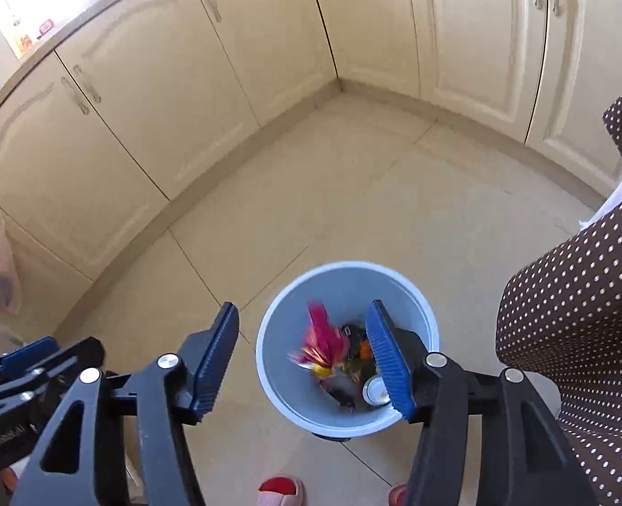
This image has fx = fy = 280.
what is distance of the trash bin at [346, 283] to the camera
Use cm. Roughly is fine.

43

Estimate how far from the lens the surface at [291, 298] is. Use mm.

402

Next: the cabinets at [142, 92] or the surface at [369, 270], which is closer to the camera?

surface at [369, 270]

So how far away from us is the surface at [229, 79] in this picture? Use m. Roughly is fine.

0.76

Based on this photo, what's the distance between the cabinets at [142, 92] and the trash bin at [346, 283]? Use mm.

747

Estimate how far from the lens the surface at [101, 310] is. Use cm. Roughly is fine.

83

